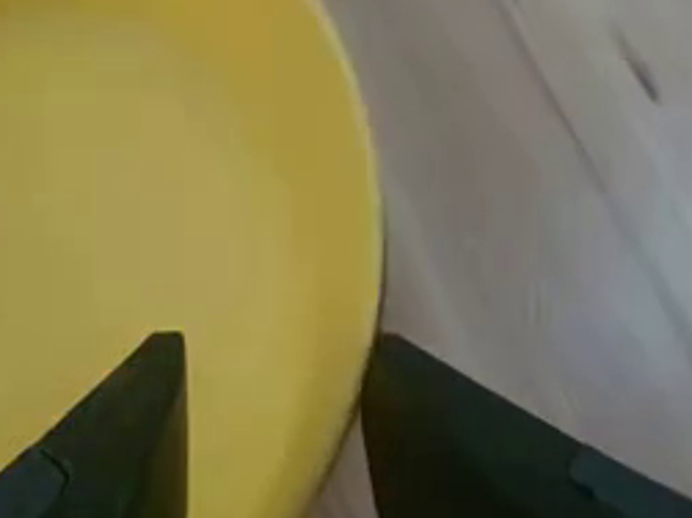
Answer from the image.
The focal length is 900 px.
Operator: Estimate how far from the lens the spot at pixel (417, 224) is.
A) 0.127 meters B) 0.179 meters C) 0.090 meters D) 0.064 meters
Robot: B
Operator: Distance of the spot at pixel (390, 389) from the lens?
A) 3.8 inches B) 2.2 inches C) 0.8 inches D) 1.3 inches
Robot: A
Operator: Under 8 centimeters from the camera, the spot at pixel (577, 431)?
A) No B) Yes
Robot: A
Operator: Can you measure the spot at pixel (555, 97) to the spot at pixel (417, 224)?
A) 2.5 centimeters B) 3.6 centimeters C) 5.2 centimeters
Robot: B
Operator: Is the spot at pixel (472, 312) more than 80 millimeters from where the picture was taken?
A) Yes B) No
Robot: A
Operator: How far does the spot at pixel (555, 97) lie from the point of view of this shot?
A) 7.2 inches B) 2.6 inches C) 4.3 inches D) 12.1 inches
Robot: A
